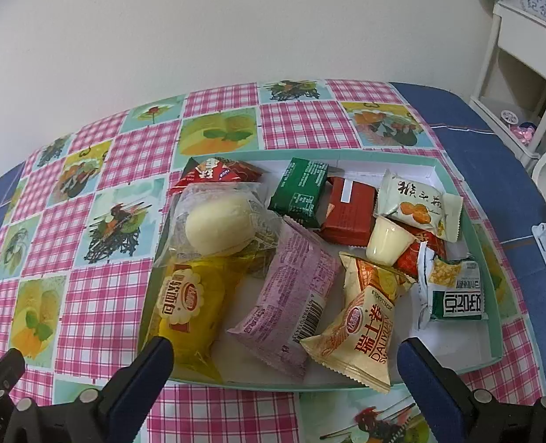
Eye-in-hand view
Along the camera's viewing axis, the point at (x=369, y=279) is 0.177 m out.
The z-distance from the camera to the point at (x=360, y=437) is 0.141 m.
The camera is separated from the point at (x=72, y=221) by 0.305 m.
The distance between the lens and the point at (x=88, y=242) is 0.278 m.
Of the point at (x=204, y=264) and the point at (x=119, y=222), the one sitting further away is the point at (x=119, y=222).
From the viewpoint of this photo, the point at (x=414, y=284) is 0.211 m away.
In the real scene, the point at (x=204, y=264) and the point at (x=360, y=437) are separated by 0.176 m, point to point.
